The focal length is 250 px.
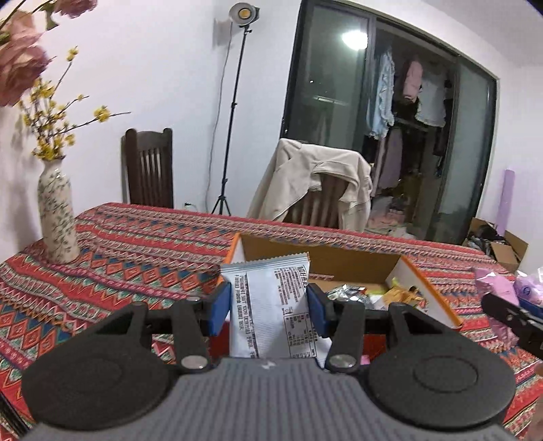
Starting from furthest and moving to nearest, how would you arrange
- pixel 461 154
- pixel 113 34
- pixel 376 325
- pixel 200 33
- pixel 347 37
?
1. pixel 461 154
2. pixel 347 37
3. pixel 200 33
4. pixel 113 34
5. pixel 376 325

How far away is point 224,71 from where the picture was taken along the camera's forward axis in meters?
1.551

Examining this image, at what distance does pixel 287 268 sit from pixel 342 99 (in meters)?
2.153

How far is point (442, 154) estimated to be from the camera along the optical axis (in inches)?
114.11

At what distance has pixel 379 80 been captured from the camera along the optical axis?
2.177 m

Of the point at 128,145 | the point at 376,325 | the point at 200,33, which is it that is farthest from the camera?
the point at 200,33

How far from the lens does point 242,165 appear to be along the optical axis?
1.857 m

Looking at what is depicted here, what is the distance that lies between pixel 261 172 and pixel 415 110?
2320 mm

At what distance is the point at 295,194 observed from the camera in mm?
1219

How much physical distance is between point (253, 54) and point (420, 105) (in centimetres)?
212.4

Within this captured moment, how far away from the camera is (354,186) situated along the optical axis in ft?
3.970

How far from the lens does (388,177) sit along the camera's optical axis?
10.647 ft

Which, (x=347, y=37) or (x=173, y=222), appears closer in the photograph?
(x=173, y=222)

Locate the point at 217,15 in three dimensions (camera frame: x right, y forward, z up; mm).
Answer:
(-373, 1315, 1495)

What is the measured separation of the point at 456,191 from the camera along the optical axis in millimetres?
2179

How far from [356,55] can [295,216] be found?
160.6cm

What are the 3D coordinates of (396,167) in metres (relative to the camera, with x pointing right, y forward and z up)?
(1.797, 3.234, 0.830)

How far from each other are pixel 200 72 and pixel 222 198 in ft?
3.099

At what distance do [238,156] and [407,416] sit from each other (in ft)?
6.207

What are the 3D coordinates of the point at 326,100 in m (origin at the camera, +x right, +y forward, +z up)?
(0.473, 1.911, 1.052)

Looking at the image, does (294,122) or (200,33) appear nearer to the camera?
(200,33)

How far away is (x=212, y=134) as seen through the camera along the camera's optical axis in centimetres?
170.4
